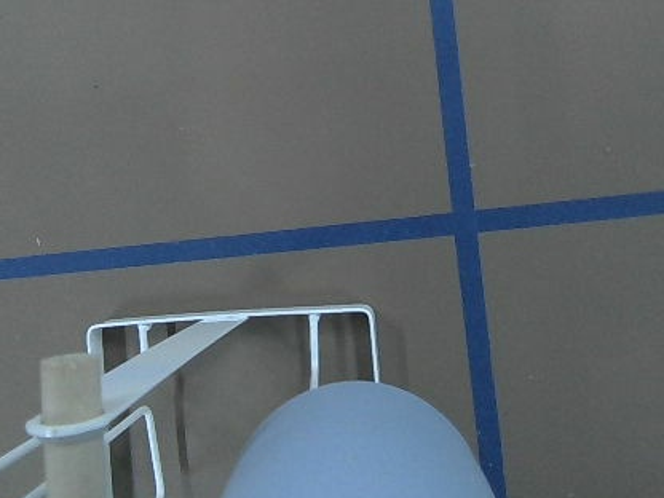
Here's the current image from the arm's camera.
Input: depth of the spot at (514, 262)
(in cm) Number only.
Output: 33.0
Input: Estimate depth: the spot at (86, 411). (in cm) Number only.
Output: 16.9
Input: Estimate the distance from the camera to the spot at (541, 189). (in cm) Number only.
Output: 32.7
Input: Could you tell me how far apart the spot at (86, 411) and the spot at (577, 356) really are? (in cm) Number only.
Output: 22.8
